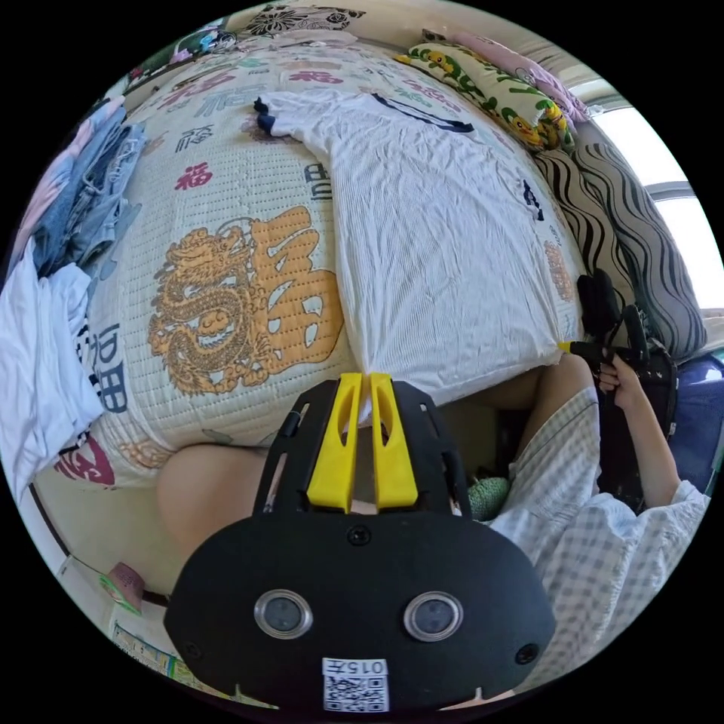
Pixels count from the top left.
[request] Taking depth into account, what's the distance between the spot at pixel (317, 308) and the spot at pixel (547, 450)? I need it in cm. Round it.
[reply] approx. 38 centimeters
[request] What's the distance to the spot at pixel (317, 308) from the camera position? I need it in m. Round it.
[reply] approx. 0.17 meters
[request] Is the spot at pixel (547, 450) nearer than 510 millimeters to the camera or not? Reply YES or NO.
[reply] YES
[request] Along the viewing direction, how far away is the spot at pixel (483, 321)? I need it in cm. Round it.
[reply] approx. 23 centimeters
